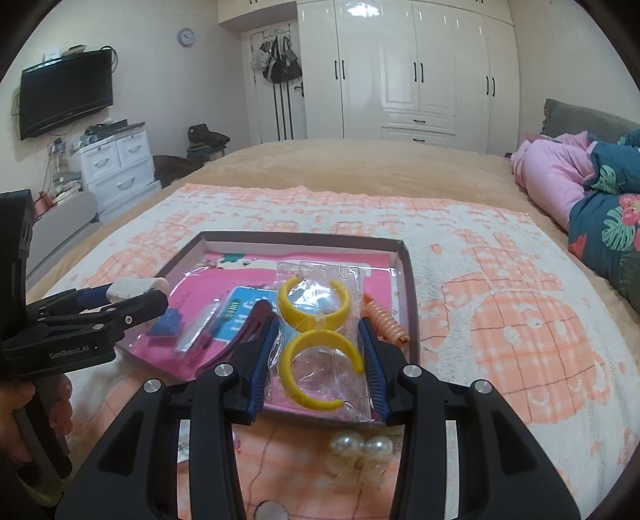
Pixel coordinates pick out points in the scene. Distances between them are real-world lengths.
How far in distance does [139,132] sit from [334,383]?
181.3 cm

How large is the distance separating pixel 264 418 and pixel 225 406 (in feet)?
0.437

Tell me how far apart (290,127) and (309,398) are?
3.344 metres

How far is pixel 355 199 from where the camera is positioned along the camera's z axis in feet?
1.658

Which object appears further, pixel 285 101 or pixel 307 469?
pixel 285 101

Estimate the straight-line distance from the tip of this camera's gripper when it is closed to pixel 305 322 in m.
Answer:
0.019

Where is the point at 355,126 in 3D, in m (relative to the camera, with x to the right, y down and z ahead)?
(0.388, -1.414, 2.246)

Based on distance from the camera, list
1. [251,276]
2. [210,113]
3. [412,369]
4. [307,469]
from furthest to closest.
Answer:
[210,113]
[251,276]
[307,469]
[412,369]

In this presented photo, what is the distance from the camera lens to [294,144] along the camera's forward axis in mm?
1387

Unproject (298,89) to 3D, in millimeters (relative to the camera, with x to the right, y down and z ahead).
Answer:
(-234, -2160, 2486)

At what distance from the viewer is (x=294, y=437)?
15.3 centimetres

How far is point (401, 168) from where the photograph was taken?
2.563 feet

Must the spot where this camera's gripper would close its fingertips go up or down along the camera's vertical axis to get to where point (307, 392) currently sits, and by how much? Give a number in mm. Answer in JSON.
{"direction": "down", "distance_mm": 21}

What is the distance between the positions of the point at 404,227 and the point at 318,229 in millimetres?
146

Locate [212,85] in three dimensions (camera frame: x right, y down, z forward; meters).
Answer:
(-1.190, -2.011, 2.048)

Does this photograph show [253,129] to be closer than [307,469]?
No

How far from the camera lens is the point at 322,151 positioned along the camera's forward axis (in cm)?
107.6

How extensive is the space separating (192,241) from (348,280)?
0.928ft

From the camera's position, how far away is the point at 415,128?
2085 millimetres

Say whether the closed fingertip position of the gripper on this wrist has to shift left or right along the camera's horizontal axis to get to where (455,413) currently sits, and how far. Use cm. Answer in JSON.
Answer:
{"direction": "right", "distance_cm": 4.3}

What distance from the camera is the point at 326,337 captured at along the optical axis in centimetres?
10.5

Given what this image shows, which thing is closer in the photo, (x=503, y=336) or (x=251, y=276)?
(x=503, y=336)

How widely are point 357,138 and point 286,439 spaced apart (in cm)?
263.4

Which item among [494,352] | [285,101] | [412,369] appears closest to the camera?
[412,369]

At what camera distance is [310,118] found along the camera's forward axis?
229.5cm

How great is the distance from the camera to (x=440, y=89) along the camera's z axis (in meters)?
1.756

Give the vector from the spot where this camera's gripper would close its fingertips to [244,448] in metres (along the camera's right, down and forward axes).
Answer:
(-0.057, 0.105, 0.013)
